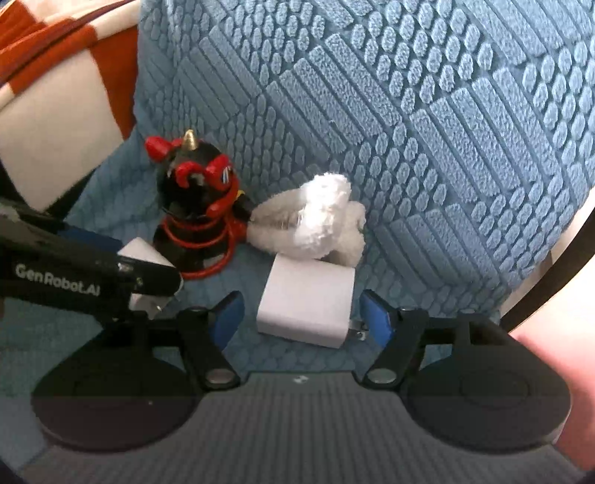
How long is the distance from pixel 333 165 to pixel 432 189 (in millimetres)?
60

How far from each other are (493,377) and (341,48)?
15.2 centimetres

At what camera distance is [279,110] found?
157 mm

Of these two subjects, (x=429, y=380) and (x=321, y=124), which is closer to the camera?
(x=429, y=380)

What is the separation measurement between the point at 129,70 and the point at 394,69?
0.22 meters

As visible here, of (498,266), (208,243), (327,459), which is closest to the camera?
(327,459)

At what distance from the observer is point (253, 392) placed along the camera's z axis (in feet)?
0.17

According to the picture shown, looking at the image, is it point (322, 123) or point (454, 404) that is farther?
point (322, 123)

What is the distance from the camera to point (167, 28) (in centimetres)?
14.4

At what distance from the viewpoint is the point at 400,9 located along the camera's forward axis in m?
0.10

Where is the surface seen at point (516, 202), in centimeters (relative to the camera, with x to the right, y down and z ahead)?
(11.5, -1.7, 11.6)

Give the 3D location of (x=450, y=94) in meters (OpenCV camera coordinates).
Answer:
(0.073, -0.068, 0.110)

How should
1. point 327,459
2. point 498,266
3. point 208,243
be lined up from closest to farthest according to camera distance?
point 327,459, point 498,266, point 208,243

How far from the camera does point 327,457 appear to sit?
0.04 metres

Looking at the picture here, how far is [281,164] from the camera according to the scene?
6.90 inches

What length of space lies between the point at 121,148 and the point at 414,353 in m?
0.26

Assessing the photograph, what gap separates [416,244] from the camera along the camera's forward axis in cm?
15.8

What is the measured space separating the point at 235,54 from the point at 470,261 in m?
0.19

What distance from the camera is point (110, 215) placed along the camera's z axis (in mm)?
187

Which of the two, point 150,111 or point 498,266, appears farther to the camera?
point 150,111

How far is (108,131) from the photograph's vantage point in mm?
190

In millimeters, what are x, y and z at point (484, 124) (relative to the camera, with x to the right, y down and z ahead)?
(90, -53, 107)

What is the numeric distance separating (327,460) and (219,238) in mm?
159
